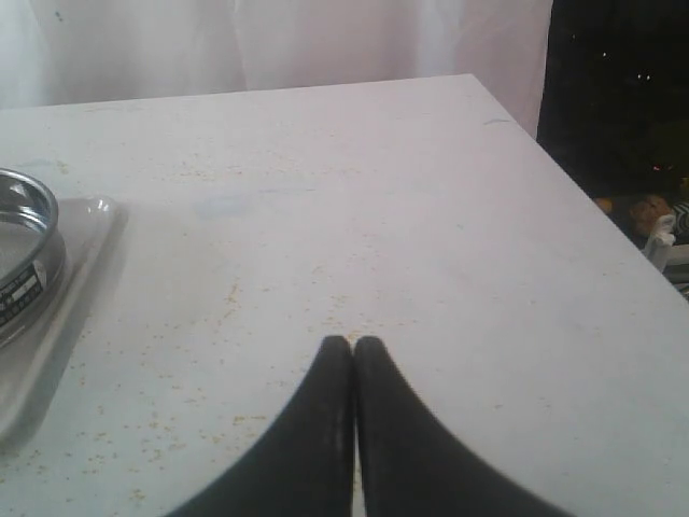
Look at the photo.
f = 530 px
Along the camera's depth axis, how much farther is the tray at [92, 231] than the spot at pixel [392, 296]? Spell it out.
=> Seven centimetres.
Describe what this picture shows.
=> A mostly bare, stained white table with a round metal-rimmed item on a pale tray at the left edge, and dark gripper fingers reaching in from the bottom.
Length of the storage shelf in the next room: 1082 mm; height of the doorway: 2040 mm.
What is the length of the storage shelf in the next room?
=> The storage shelf in the next room is 1082 mm long.
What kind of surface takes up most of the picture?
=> A worn white tabletop
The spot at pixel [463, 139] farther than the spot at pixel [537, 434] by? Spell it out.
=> Twenty-nine centimetres.
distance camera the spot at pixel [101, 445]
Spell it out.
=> Twenty-nine centimetres.
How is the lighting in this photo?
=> The light is soft and fairly even over the middle of the scene, with a dark area at the upper right.
